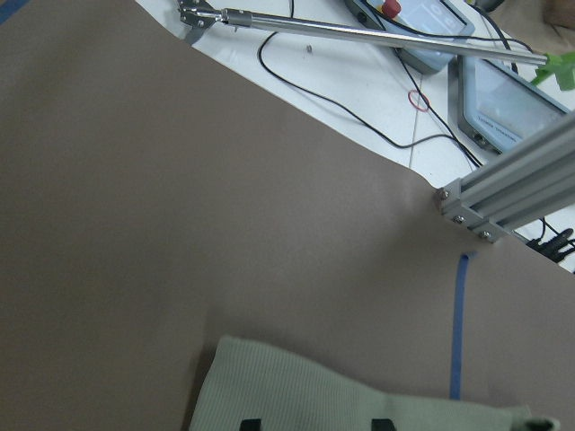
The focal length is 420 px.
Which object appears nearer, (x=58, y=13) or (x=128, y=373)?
(x=128, y=373)

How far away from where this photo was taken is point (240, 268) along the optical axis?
0.272m

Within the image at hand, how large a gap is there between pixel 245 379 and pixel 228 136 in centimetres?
17.1

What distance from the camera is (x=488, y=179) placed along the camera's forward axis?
13.59 inches

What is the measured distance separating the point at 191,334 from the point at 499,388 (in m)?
0.251

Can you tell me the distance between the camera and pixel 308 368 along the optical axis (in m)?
0.259

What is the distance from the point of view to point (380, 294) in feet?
1.039

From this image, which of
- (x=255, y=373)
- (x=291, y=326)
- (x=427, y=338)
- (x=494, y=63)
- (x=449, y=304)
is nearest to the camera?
(x=255, y=373)

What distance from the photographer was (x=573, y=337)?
0.405 meters

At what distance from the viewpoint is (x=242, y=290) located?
26.7cm

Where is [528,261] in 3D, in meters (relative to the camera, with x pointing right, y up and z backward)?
(0.244, -0.044, -0.423)

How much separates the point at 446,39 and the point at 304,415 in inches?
26.59

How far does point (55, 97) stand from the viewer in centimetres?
26.4

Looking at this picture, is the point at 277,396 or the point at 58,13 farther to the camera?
the point at 58,13

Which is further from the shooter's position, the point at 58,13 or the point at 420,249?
the point at 420,249

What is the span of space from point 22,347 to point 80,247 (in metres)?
0.058

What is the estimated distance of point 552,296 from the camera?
1.367ft

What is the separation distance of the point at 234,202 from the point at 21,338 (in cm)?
14.7

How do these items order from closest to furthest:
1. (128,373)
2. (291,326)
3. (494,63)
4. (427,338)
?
(128,373), (291,326), (427,338), (494,63)

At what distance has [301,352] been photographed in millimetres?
268

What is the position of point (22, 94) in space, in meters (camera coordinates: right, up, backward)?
(-0.163, 0.076, -0.255)

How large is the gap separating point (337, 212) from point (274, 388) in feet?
0.467

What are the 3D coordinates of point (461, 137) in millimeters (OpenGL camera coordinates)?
(273, 126, -658)
